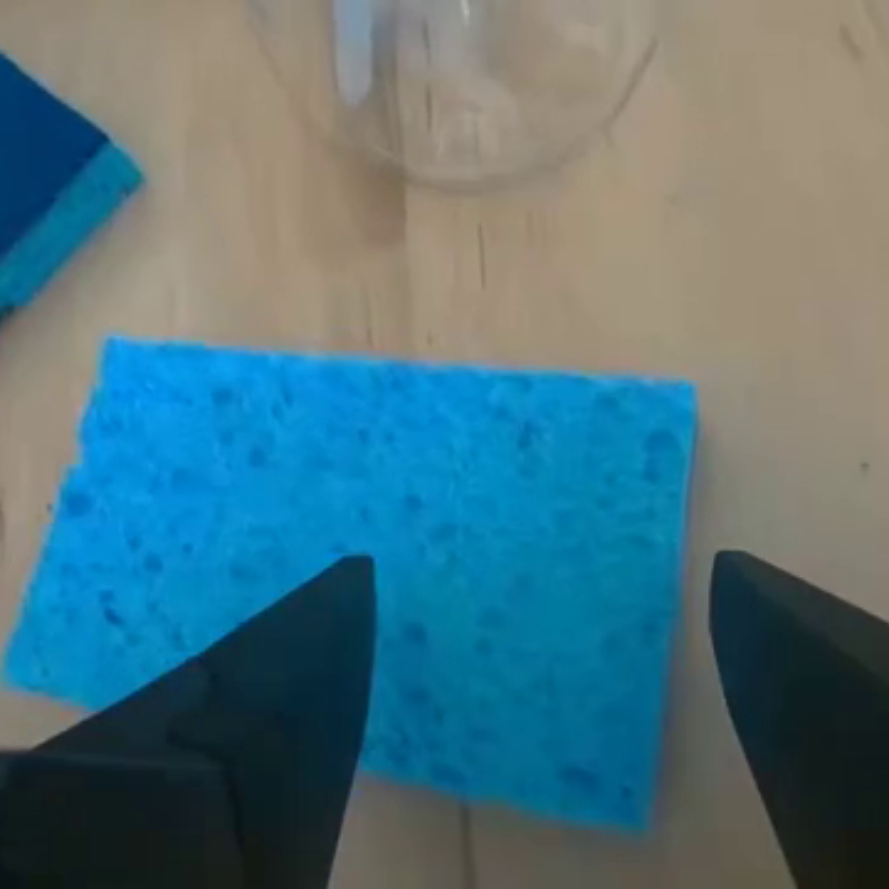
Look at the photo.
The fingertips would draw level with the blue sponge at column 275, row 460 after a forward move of 0.021 metres.
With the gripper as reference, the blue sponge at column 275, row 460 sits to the left.
